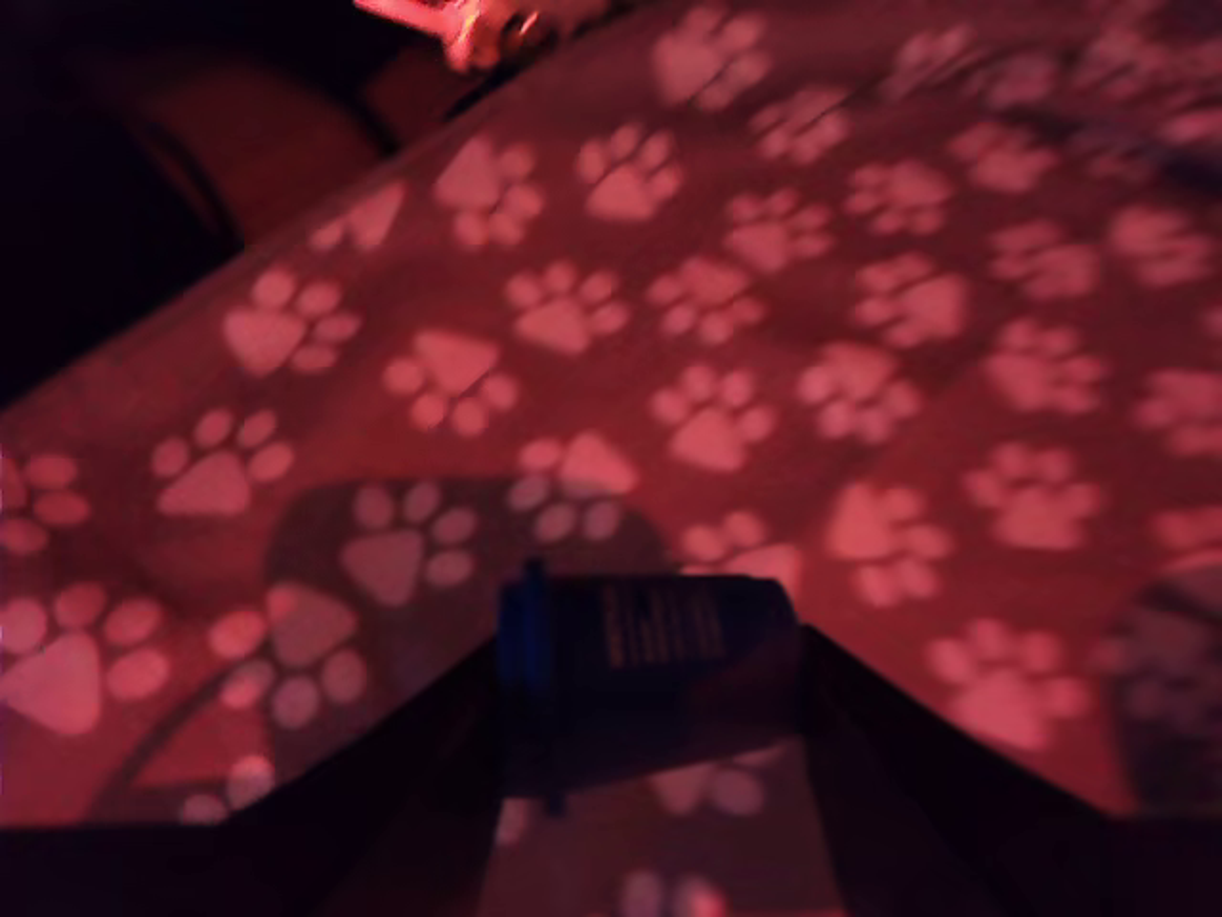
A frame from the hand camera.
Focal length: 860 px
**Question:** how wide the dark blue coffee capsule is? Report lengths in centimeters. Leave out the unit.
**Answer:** 2.6

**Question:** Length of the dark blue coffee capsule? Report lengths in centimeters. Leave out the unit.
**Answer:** 4.0

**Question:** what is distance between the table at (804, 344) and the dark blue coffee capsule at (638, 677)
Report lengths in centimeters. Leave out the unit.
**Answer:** 16.1

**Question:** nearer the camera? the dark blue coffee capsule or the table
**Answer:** dark blue coffee capsule

